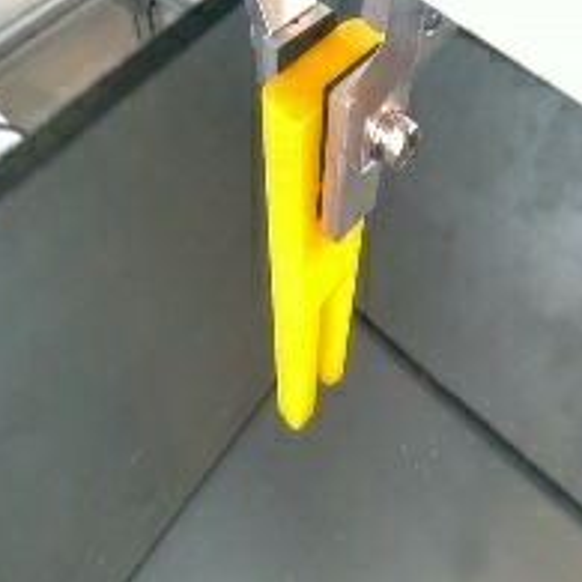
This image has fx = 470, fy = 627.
Work out how far the surface at x=419, y=425 is from the camera's viewpoint. -> Approx. 39.8 cm
please estimate depth for the surface at x=243, y=559 -> Approx. 35.3 cm
Report the point-to-point distance between the surface at x=419, y=425 and the surface at x=553, y=550. -> Approx. 11.8 cm
At what distance from the camera does the surface at x=473, y=207 appear? -> Approx. 38.5 cm
Camera distance of the surface at x=452, y=73? -> Approx. 38.3 cm
